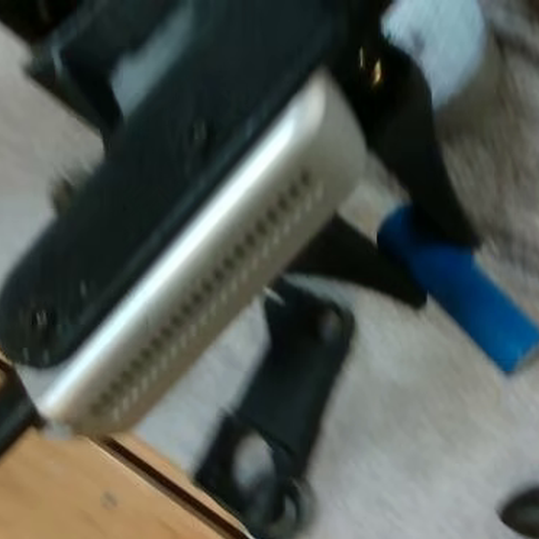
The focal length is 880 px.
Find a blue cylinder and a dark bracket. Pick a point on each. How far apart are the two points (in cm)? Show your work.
Blue cylinder: at (445, 268), depth ≈ 27.7 cm
Dark bracket: at (281, 409), depth ≈ 34.7 cm
Offset across the image ≈ 7.3 cm
Depth offset = 34.7 - 27.7 = 7.0 cm
Total distance = √(offset across the image² + depth offset²) = √(7.3² + 7.0²) = 10.1 cm
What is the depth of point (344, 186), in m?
0.170
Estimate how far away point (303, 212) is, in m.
0.168
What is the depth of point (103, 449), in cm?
39.6
